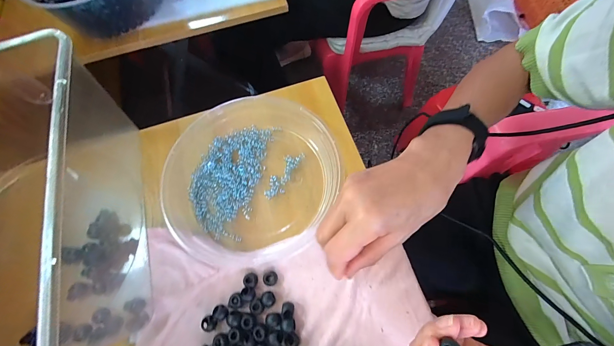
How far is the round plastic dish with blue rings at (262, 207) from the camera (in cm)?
31.5
